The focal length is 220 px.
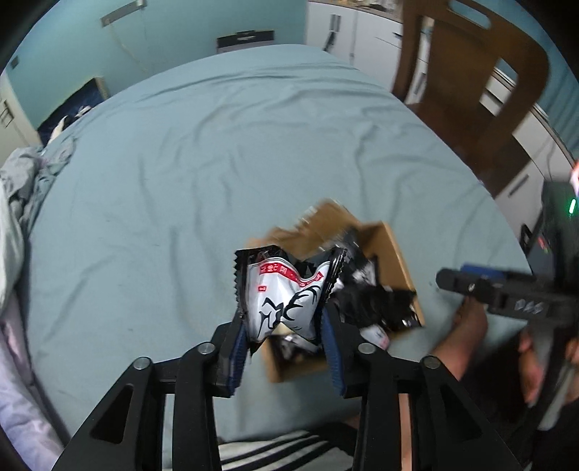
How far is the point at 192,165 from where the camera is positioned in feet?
1.18

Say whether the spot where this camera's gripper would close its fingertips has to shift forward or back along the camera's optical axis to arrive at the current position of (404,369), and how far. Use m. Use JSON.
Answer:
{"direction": "back", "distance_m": 0.066}

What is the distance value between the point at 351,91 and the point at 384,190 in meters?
0.35

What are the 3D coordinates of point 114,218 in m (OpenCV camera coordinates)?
(-0.312, -0.052, 0.312)

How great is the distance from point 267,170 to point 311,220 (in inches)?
6.97

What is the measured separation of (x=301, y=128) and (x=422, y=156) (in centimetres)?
26.8

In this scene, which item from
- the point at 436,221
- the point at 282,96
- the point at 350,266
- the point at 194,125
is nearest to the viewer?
the point at 350,266

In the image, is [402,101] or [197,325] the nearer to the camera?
[197,325]

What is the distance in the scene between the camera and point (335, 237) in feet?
0.78

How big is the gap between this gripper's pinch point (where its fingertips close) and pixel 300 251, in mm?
112

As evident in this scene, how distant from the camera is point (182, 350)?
0.24 m

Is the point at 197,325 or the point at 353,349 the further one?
the point at 197,325

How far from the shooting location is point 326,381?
23.8 centimetres

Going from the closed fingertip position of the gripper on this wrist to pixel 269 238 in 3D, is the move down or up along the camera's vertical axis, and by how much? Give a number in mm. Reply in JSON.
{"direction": "up", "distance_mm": 44}

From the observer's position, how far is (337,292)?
0.20 metres

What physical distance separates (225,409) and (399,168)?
48.2 centimetres

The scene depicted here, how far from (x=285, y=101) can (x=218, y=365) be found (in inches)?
21.24

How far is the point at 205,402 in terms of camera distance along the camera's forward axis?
1.96 inches

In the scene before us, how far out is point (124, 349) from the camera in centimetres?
22.8

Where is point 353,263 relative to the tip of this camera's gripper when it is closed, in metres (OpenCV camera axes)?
(0.069, -0.018, 0.094)

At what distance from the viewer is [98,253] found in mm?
283

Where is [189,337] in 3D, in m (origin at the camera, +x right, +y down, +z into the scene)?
(-0.125, 0.113, 0.248)

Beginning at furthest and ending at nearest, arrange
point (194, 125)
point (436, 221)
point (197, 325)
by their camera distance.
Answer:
point (194, 125) → point (436, 221) → point (197, 325)

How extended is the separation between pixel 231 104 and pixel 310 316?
1.732 feet

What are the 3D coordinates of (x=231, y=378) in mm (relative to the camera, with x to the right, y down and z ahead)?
(-19, 44, 65)

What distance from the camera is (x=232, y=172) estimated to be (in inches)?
13.87

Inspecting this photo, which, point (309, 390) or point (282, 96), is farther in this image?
point (282, 96)
